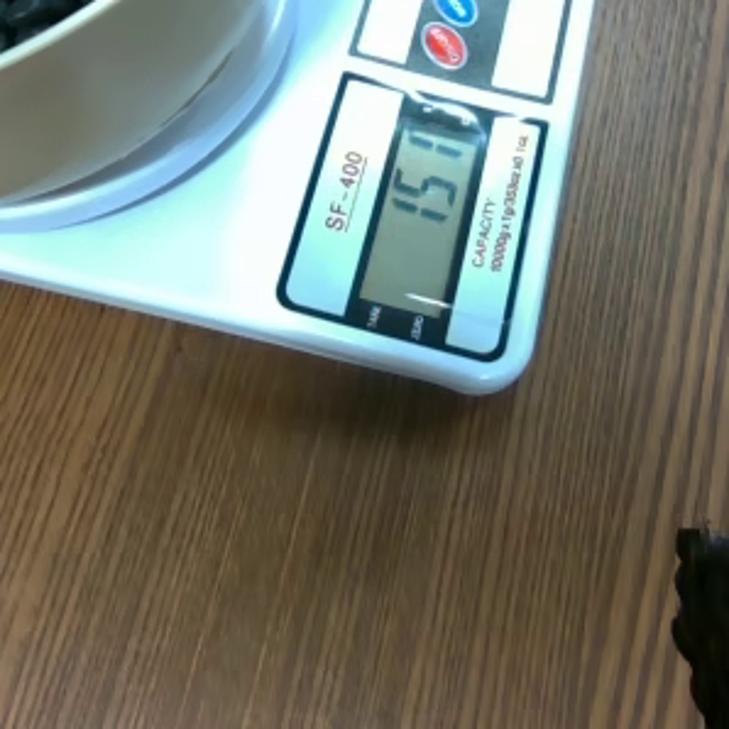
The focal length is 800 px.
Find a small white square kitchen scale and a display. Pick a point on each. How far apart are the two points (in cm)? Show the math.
Small white square kitchen scale: at (326, 218), depth ≈ 19.8 cm
Display: at (407, 277), depth ≈ 19.4 cm
Offset across the image ≈ 2.5 cm
Depth offset = 19.8 - 19.4 = 0.4 cm
Total distance = √(offset across the image² + depth offset²) = √(2.5² + 0.4²) = 2.5 cm
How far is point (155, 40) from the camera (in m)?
0.141
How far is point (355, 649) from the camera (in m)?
0.184
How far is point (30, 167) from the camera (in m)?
0.153
